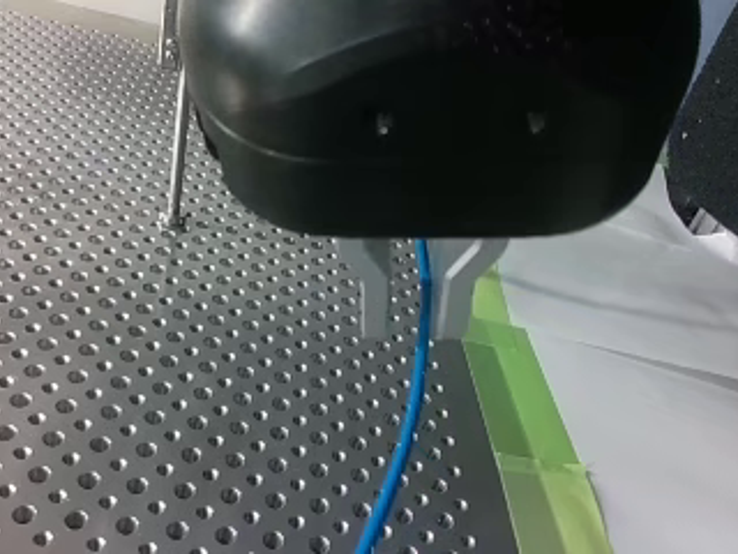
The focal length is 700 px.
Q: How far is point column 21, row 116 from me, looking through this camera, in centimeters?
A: 54.0 centimeters
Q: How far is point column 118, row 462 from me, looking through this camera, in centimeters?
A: 30.8 centimeters
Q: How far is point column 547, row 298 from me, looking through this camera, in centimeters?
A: 52.2 centimeters
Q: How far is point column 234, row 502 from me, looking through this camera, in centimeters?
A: 30.8 centimeters
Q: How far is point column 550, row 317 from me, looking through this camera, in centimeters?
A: 50.2 centimeters
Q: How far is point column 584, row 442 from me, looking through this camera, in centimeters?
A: 40.0 centimeters
